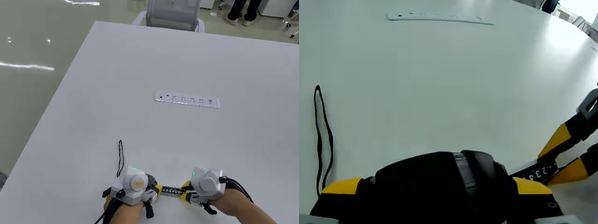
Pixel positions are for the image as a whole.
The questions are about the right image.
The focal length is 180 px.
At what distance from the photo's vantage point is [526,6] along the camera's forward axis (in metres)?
0.991

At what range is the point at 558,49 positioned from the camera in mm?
476

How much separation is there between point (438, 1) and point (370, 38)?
36.4 centimetres

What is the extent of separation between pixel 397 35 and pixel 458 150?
0.251 m

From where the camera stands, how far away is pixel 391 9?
402 millimetres

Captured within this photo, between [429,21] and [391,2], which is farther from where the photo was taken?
[391,2]

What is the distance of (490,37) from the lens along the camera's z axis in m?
0.377

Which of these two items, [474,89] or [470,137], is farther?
[474,89]

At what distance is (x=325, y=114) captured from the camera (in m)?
0.160

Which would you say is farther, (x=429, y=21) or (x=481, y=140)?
(x=429, y=21)

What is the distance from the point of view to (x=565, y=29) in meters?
0.863

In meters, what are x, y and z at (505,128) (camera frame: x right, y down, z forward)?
(0.068, 0.020, 0.200)

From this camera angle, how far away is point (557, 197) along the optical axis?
0.149 metres

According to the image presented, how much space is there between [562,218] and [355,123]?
18.7cm

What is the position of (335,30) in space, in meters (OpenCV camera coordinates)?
(-0.236, -0.167, 0.282)

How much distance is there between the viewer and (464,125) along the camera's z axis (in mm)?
191

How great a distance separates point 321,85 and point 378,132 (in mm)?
114
